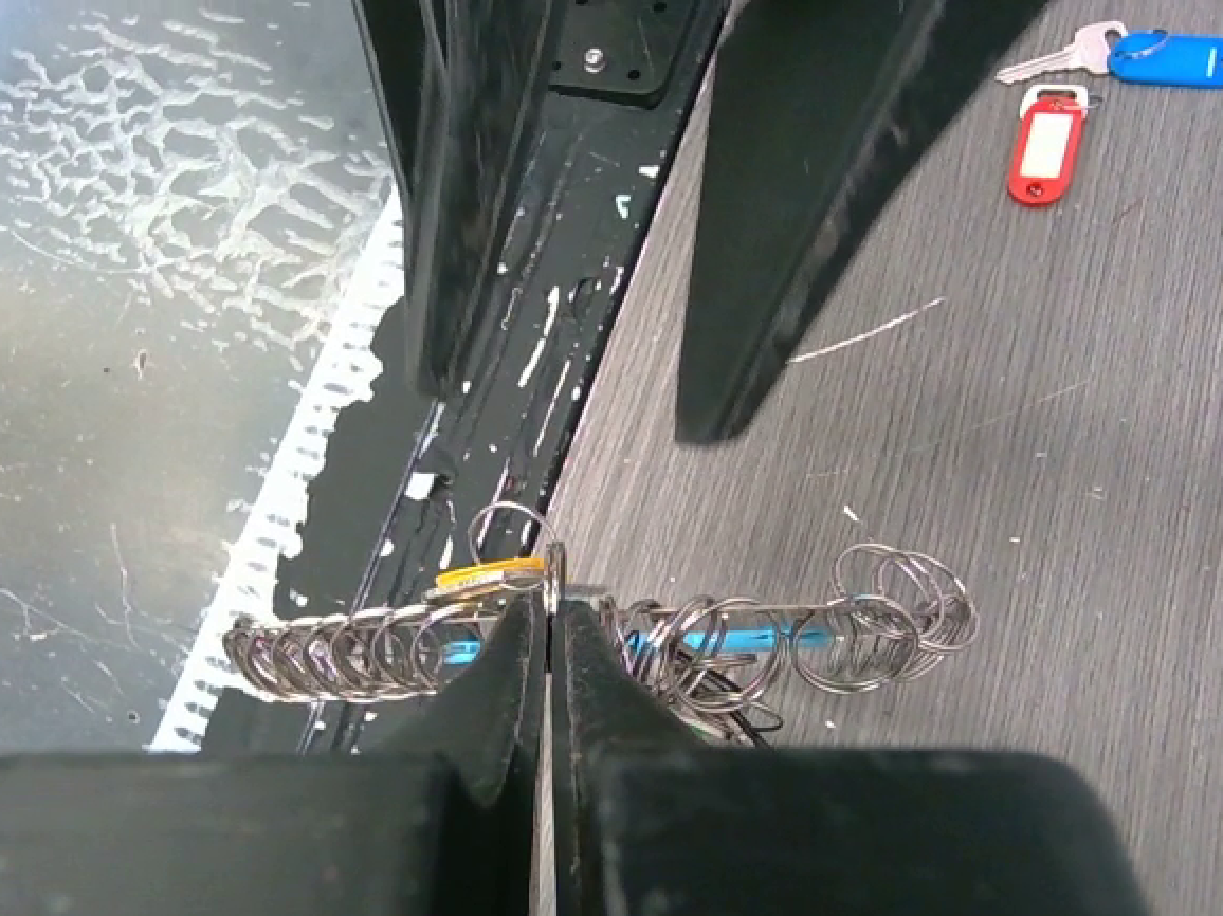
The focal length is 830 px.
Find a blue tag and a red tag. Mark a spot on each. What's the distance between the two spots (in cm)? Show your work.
Blue tag: at (1145, 58), depth ~ 33.8 cm
Red tag: at (1050, 127), depth ~ 33.6 cm
Offset across the image ~ 5.0 cm
Depth offset = 33.8 - 33.6 = 0.2 cm
Distance = sqrt(offset across the image**2 + depth offset**2) = sqrt(5.0**2 + 0.2**2) = 5.0 cm
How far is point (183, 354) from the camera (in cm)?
40.5
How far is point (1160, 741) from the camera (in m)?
0.27
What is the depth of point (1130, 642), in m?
0.28
